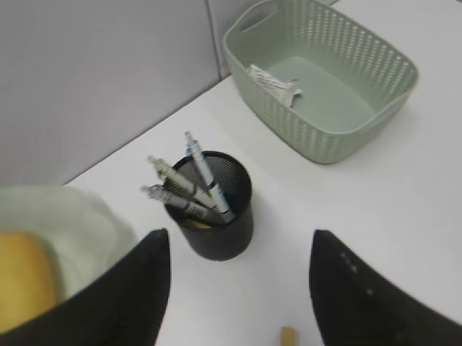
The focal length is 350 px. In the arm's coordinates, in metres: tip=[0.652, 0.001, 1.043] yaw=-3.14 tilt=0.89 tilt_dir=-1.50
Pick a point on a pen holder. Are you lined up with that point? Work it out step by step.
Pen holder: at (216, 234)
Spot straight below the gripper: (254, 326)
Offset right in the picture ≈ -0.031 m
Offset up in the picture ≈ 0.067 m
Picture right, in the arm's axes = (cos(yaw), sin(yaw)) = (cos(-3.14), sin(-3.14)) = (-1.000, -0.002)
Picture up, in the arm's axes = (-sin(yaw), cos(yaw)) = (0.002, -1.000)
Move = offset right × picture right + offset up × picture up = -0.031 × (-1.000, -0.002) + 0.067 × (0.002, -1.000) = (0.031, -0.067) m
Goal = tip + move = (0.652, 0.001) + (0.031, -0.067) = (0.683, -0.066) m
Distance to move = √(0.031² + (-0.067)²) = 0.074 m
Lined up (within 0.02 m)? 0.074 ≥ 0.02, so no
